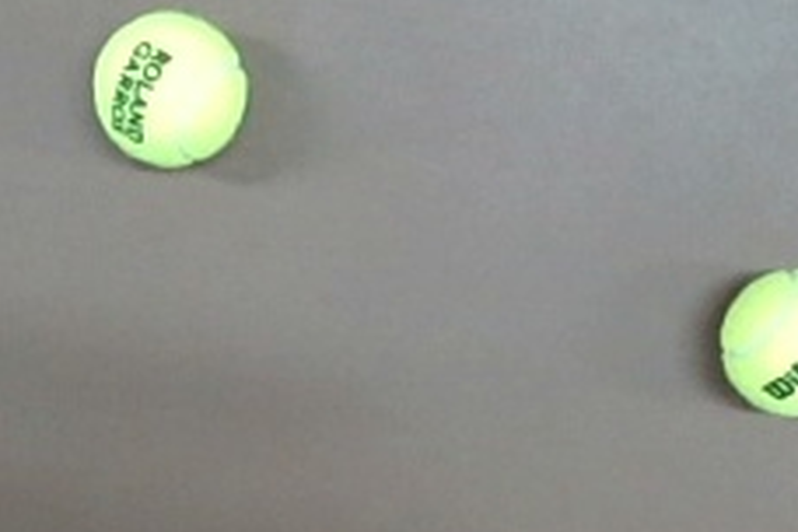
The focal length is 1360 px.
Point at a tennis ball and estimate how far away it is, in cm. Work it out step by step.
Position in the image: (169, 68)
Opposite edges: (171, 12), (171, 166)
Span in pixels = 166 - 12 = 154 px
Physical span ≈ 6.7 cm
Depth = focal length · physical span / span in pixels = 1360 · 6.7 / 154 = 59.2 cm
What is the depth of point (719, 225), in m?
0.658
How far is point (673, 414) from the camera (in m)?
0.675
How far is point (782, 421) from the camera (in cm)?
67.5
